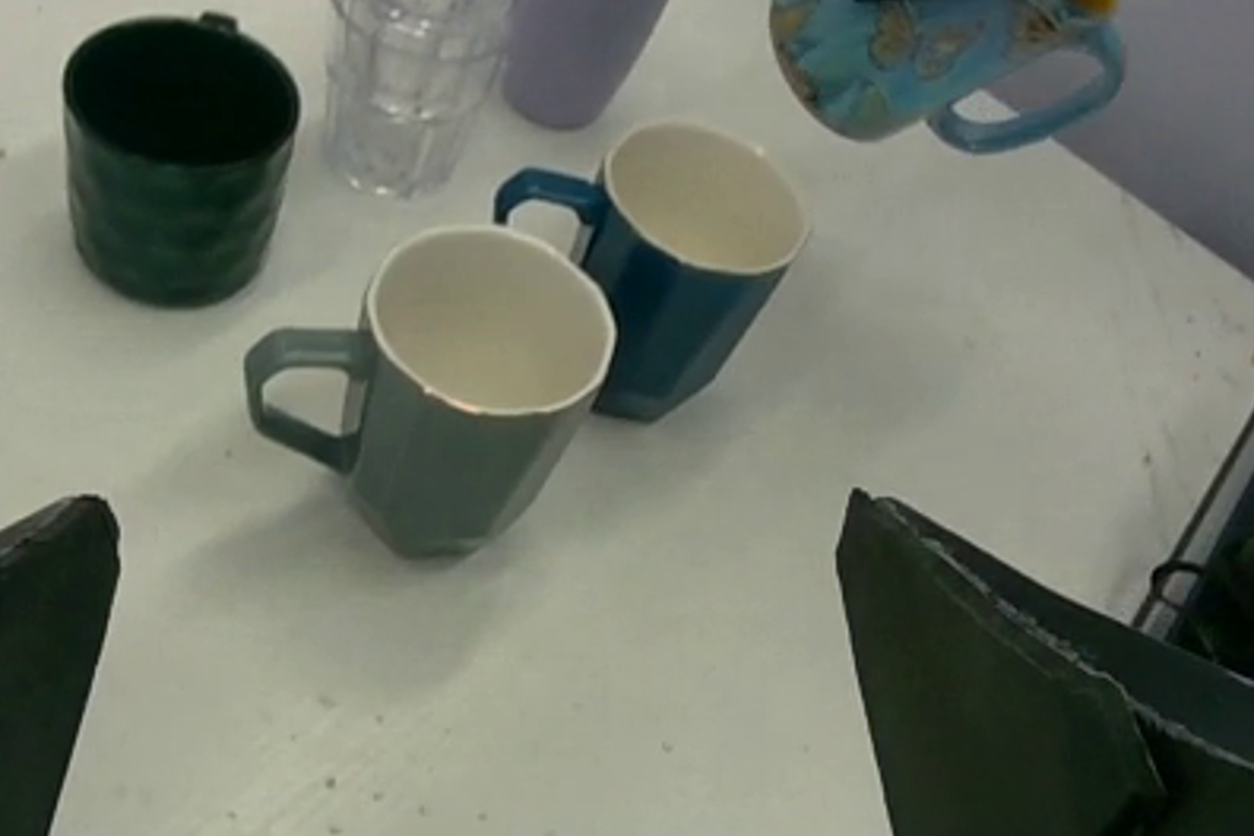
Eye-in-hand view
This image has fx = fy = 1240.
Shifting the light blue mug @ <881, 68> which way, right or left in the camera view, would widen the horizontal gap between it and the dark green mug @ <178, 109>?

right

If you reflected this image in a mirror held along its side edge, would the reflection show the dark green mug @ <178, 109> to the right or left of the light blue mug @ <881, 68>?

right

